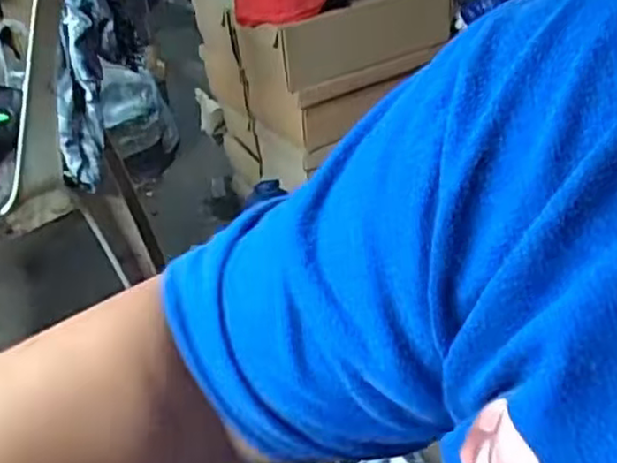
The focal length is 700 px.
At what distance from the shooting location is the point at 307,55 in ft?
3.349

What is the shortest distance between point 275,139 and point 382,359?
0.973 meters

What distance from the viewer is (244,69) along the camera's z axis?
1132 mm

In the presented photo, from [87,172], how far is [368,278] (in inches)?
31.99

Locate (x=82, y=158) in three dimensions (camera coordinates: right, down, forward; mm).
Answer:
(-316, -102, 958)

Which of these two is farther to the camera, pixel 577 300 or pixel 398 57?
pixel 398 57

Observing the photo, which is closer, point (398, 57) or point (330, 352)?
point (330, 352)

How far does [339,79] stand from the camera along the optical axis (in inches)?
42.85

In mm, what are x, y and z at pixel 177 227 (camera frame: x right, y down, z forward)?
(-287, -9, 1512)

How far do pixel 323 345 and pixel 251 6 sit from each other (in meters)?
0.882

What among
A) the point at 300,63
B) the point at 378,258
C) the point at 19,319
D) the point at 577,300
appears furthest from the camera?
the point at 19,319

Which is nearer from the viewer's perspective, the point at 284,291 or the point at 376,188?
the point at 376,188

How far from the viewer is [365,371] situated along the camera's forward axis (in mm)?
233

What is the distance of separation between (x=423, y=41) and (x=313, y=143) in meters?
0.252

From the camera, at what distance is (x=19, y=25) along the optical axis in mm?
1478

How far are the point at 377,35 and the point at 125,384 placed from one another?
2.926 ft

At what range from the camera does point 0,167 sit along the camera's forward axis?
0.924m

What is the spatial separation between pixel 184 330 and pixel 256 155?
102.1 centimetres

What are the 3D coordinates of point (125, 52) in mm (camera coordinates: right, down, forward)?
(-249, -244, 932)

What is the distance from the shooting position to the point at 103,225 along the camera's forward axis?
1022 mm

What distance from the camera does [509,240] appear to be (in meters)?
0.185

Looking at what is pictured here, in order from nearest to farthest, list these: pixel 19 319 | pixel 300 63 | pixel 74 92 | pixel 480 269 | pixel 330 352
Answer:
pixel 480 269
pixel 330 352
pixel 74 92
pixel 300 63
pixel 19 319

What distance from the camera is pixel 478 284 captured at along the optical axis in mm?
193
